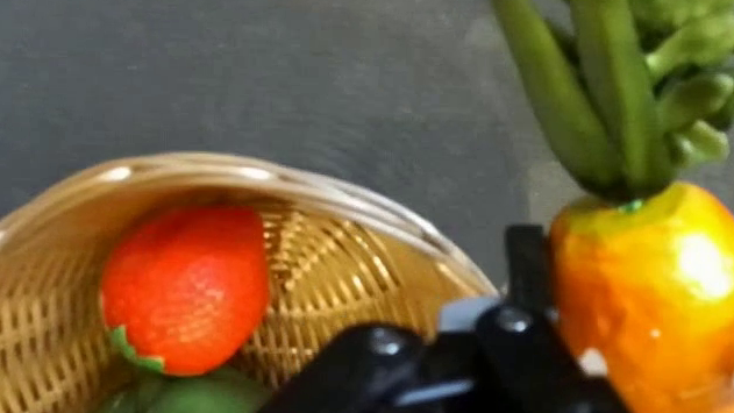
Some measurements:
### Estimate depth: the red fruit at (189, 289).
approximately 23 centimetres

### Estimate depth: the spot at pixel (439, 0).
approximately 22 centimetres

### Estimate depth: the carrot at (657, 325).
approximately 14 centimetres

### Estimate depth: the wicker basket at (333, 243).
approximately 24 centimetres

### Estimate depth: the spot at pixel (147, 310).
approximately 23 centimetres

